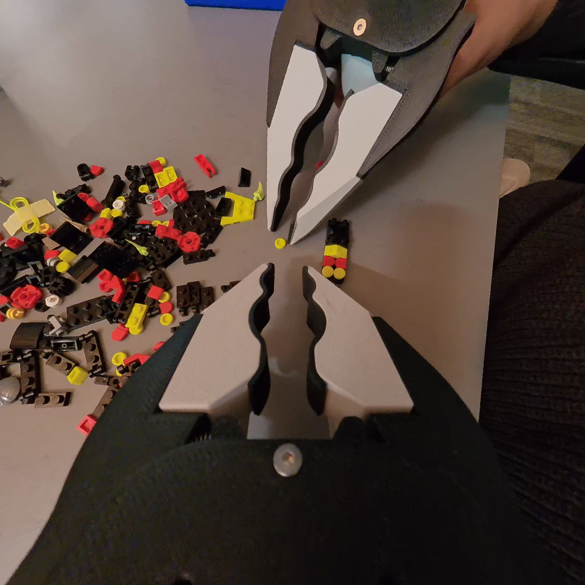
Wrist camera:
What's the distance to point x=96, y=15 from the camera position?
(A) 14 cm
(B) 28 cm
B
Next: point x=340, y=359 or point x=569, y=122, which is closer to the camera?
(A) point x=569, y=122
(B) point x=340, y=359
B
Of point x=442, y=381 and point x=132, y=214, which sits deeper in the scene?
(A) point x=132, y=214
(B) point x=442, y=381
A
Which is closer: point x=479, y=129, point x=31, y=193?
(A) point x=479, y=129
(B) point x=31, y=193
B
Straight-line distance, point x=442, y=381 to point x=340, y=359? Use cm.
3 cm
